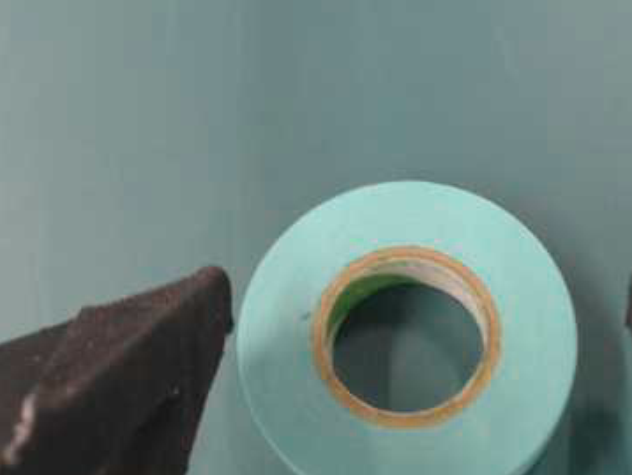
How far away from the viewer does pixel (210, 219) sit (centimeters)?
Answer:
I'd say 20.3 cm.
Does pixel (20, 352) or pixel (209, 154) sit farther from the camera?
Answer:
Farther: pixel (209, 154)
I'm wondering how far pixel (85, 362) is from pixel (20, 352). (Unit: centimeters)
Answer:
Estimated: 0.8 cm.
